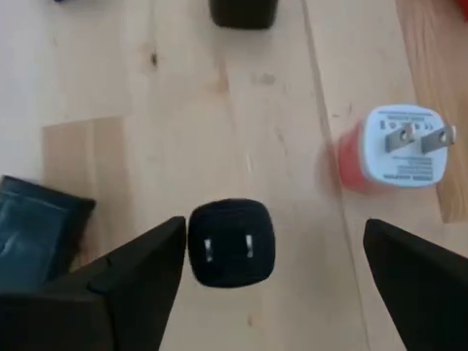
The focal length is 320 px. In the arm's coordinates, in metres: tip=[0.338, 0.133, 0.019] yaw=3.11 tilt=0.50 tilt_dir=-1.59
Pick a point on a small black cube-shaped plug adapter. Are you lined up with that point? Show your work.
Small black cube-shaped plug adapter: pixel (231, 243)
Spot straight below the gripper: (278, 231)
Error right in the image ≈ -0.016 m
Error up in the image ≈ -0.004 m
Image right, in the arm's axes = (cos(yaw), sin(yaw)) = (cos(3.11), sin(3.11)) = (-1.000, 0.032)
Image up, in the arm's axes = (-sin(yaw), cos(yaw)) = (-0.032, -1.000)
Move = error right × image right + error up × image up = -0.016 × (-1.000, 0.032) + (-0.004) × (-0.032, -1.000) = (0.016, 0.003) m
New position = tip + move = (0.338, 0.133) + (0.016, 0.003) = (0.354, 0.136) m
Distance to move = √(0.016² + 0.003²) = 0.016 m
Lined up (within 0.02 m)? 0.016 < 0.02, so yes
